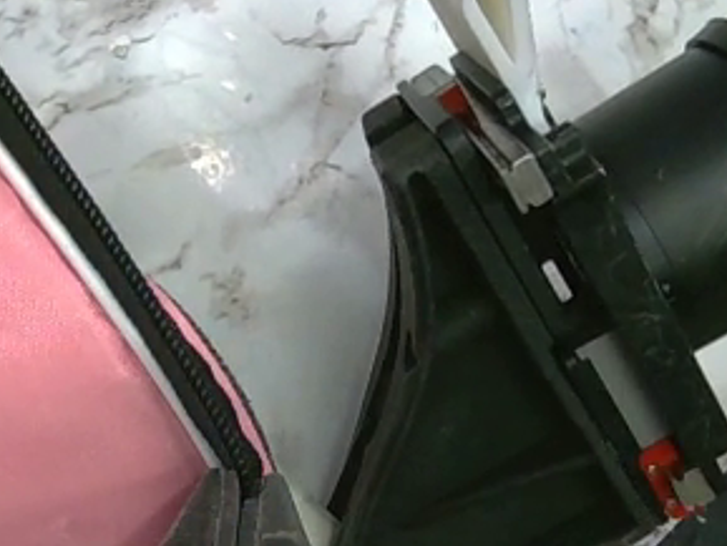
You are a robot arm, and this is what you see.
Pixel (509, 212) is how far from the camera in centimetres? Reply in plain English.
I'd estimate 18.9 centimeters.
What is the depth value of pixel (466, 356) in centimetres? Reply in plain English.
Around 20.1 centimeters.
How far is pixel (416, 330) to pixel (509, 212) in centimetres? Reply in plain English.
Best guess: 3.0 centimeters.
